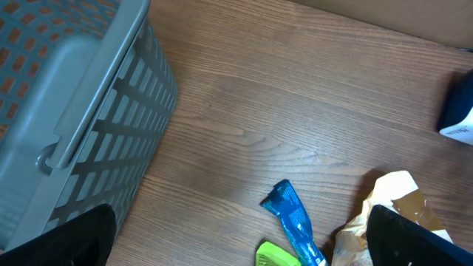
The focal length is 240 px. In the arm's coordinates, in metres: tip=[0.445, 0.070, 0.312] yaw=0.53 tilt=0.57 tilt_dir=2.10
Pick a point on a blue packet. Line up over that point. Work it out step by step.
Blue packet: pixel (281, 202)
Going straight down, the gripper lands at: (235, 175)
Gap right in the picture ≈ 0.073 m
Gap up in the picture ≈ -0.039 m
Picture right, in the arm's axes = (cos(yaw), sin(yaw)) = (cos(0.53), sin(0.53)) = (0.863, 0.506)
Picture up, in the arm's axes = (-sin(yaw), cos(yaw)) = (-0.506, 0.863)
Move = gap right * picture right + gap up * picture up = 0.073 * (0.863, 0.506) + (-0.039) * (-0.506, 0.863) = (0.083, 0.003) m
New position = tip + move = (0.445, 0.070) + (0.083, 0.003) = (0.528, 0.073) m
Distance to move = sqrt(0.083^2 + 0.003^2) = 0.083 m
Lined up before moving (within 0.02 m)? 0.083 >= 0.02, so no
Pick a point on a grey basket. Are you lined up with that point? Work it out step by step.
Grey basket: pixel (89, 89)
Going straight down, the gripper lands at: (235, 175)
Gap right in the picture ≈ -0.089 m
Gap up in the picture ≈ 0.065 m
Picture right, in the arm's axes = (cos(yaw), sin(yaw)) = (cos(0.53), sin(0.53)) = (0.863, 0.506)
Picture up, in the arm's axes = (-sin(yaw), cos(yaw)) = (-0.506, 0.863)
Move = gap right * picture right + gap up * picture up = -0.089 * (0.863, 0.506) + 0.065 * (-0.506, 0.863) = (-0.110, 0.011) m
New position = tip + move = (0.445, 0.070) + (-0.110, 0.011) = (0.335, 0.081) m
Distance to move = sqrt((-0.110)^2 + 0.011^2) = 0.111 m
Lined up (within 0.02 m)? 0.111 >= 0.02, so no
